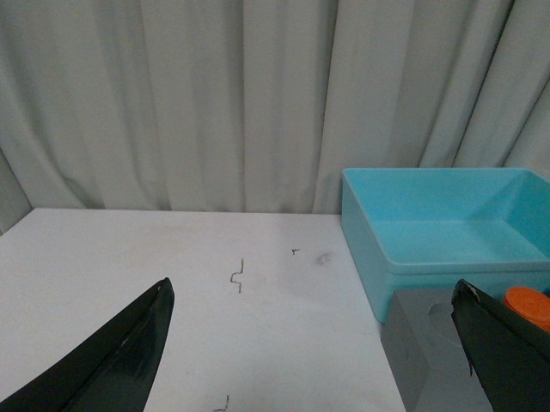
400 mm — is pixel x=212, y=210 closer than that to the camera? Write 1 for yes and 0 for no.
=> 0
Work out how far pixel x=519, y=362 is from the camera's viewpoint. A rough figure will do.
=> The depth is 76 mm.
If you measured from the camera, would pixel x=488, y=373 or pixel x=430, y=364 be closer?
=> I'd say pixel x=488, y=373.
